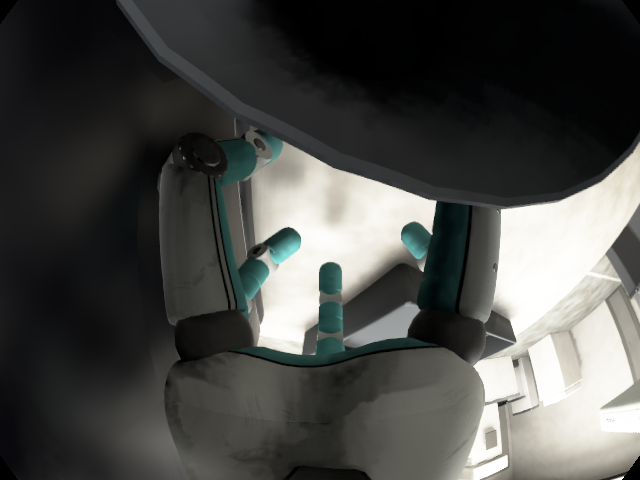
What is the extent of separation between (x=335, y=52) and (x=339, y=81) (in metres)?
0.061

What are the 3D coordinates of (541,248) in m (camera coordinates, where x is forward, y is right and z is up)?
(0.192, 0.270, -0.010)

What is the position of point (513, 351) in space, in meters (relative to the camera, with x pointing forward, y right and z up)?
(3.050, 3.779, -2.178)

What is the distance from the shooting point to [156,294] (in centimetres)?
6.4

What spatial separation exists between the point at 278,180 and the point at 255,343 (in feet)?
0.635

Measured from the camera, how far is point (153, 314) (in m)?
0.062

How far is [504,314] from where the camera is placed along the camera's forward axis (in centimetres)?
30.0

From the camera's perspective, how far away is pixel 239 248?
15.7 centimetres

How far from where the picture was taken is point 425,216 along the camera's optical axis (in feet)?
0.604

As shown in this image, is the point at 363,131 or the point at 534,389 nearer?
the point at 363,131

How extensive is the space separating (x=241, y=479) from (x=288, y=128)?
0.190 ft

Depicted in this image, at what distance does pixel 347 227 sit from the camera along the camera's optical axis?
7.89 inches

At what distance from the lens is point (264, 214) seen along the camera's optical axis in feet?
0.650

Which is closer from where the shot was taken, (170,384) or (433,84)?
(170,384)

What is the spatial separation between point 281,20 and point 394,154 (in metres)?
0.087

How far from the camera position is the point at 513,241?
0.191 metres

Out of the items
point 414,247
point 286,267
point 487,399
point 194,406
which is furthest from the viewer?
point 487,399

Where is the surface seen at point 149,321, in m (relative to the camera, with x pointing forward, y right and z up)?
(0.060, -0.057, -0.027)

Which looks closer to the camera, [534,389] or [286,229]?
[286,229]

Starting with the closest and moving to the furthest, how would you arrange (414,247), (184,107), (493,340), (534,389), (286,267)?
(184,107) → (414,247) → (286,267) → (493,340) → (534,389)

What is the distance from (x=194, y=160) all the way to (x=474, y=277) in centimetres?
7.3

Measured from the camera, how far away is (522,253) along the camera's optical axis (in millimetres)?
201

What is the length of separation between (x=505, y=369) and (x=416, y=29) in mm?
5251
